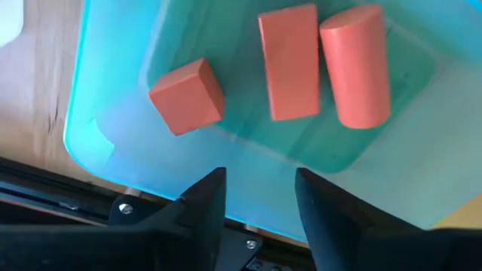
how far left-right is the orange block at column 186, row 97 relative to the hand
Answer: 1.6 inches to the left
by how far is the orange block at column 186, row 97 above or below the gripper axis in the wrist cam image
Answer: 1.2 inches up
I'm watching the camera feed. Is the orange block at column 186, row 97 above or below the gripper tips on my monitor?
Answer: Above
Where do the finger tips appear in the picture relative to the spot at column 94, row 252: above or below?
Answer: Above
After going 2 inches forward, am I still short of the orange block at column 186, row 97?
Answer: No
